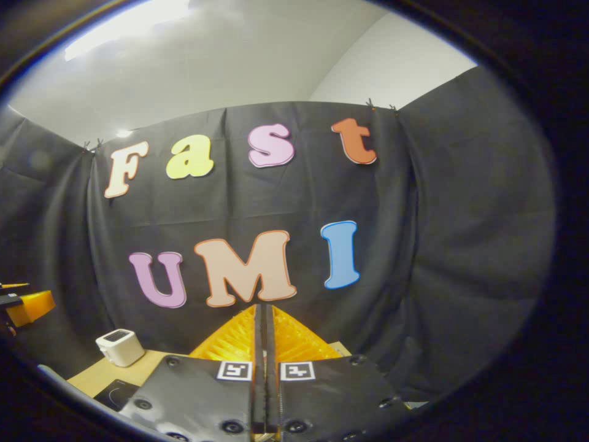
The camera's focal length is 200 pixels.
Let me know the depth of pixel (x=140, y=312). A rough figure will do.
around 23 inches
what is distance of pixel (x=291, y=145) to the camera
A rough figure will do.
around 30 inches
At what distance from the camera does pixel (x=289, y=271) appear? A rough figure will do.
around 29 inches
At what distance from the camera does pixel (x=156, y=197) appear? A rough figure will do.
around 25 inches
